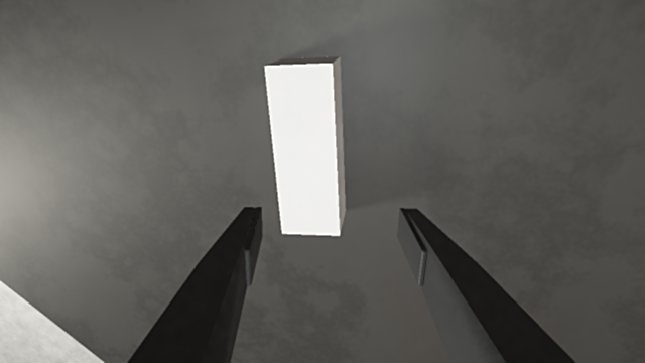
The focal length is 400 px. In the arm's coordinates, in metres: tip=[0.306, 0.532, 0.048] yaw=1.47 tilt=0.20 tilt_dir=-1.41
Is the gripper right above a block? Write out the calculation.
Block: pixel (307, 143)
Where the gripper would land: (357, 130)
Offset right in the image: about -0.031 m
Offset up in the image: about 0.000 m
Image right, in the arm's axes = (cos(yaw), sin(yaw)) = (cos(1.47), sin(1.47)) = (0.101, 0.995)
Image up, in the arm's axes = (-sin(yaw), cos(yaw)) = (-0.995, 0.101)
Move = offset right * image right + offset up * image up = -0.031 * (0.101, 0.995) + 0.000 * (-0.995, 0.101) = (-0.003, -0.031) m
Goal = tip + move = (0.306, 0.532) + (-0.003, -0.031) = (0.303, 0.501) m
Length of the move = sqrt((-0.003)^2 + (-0.031)^2) = 0.031 m
Lined up (within 0.02 m)? 0.031 >= 0.02, so no
